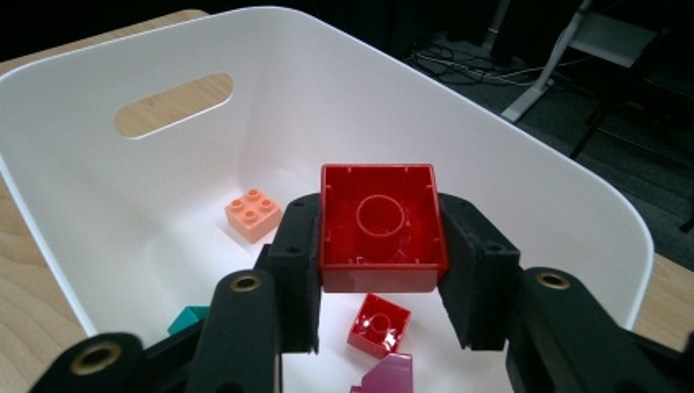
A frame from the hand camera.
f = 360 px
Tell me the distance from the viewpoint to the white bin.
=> Approximately 17.6 centimetres.
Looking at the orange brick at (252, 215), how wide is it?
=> Approximately 3.7 centimetres.
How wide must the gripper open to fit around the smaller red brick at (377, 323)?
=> Approximately 3.2 centimetres.
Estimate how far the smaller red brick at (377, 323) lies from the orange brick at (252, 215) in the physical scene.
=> Approximately 12.2 centimetres.
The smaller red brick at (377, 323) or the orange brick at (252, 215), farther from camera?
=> The orange brick.
